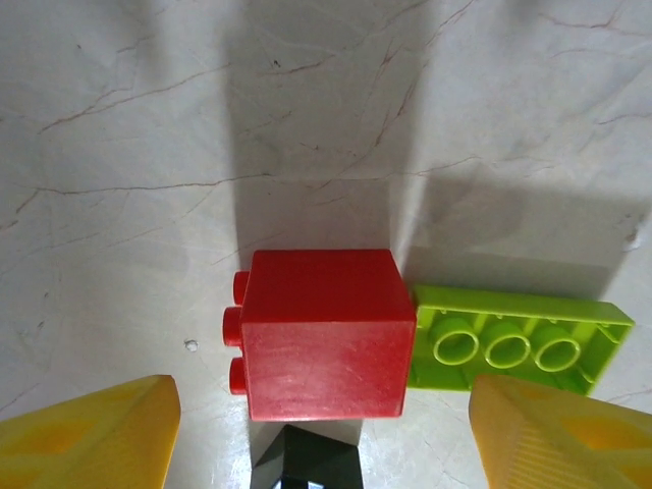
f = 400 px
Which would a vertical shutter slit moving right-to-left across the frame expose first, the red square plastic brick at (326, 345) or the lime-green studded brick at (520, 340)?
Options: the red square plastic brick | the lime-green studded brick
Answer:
the lime-green studded brick
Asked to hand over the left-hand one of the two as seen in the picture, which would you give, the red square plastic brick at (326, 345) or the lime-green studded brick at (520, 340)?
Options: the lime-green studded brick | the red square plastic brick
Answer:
the red square plastic brick
